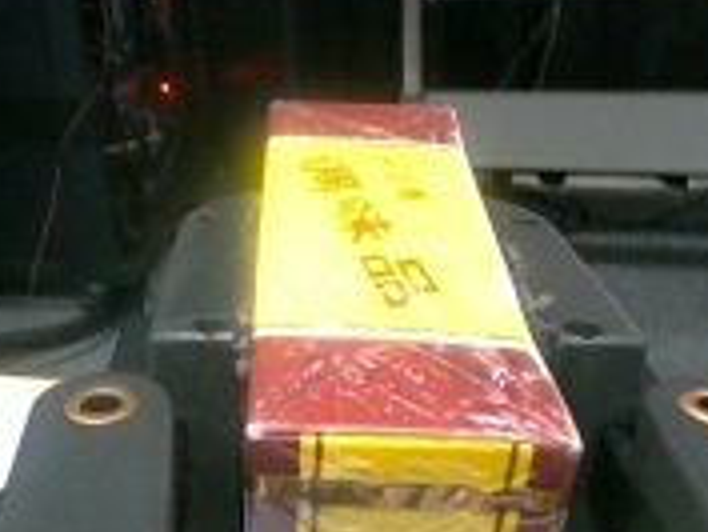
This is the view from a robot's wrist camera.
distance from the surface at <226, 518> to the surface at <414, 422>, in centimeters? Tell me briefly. The estimated distance from the surface at <414, 422> to the surface at <226, 518> is 2.3cm.
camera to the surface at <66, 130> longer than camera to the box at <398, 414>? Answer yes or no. Yes
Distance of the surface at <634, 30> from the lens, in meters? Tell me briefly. In this image, the depth of the surface at <634, 30> is roughly 1.768m.
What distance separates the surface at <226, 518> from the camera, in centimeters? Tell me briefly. From where the picture was taken, the surface at <226, 518> is about 8.1cm away.
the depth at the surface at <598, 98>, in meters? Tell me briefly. From where the picture was taken, the surface at <598, 98> is about 1.637m away.
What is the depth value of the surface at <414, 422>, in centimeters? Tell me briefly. From where the picture was taken, the surface at <414, 422> is about 6.9cm away.
